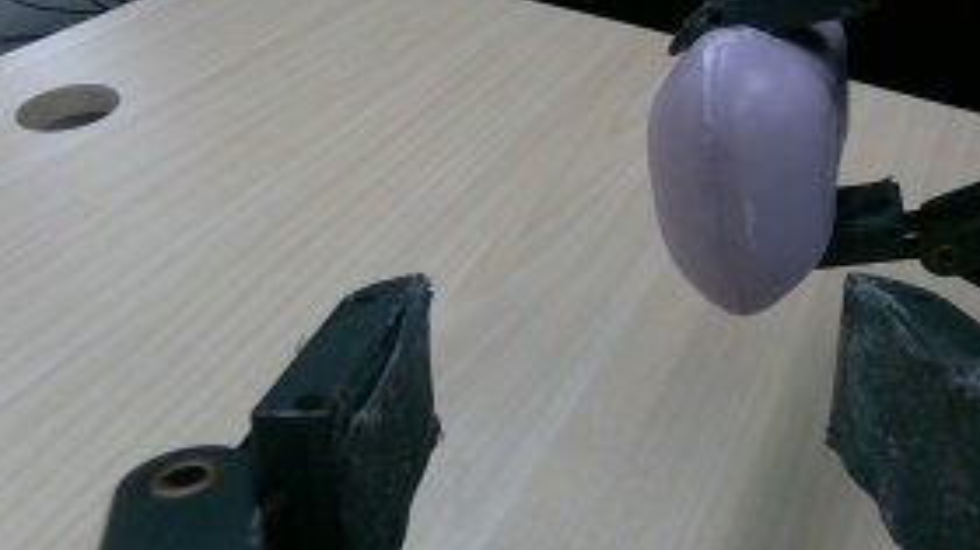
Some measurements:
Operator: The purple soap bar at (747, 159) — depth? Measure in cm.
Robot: The camera is 12.4 centimeters from the purple soap bar at (747, 159).
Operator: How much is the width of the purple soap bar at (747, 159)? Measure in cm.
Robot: 3.4 centimeters wide.
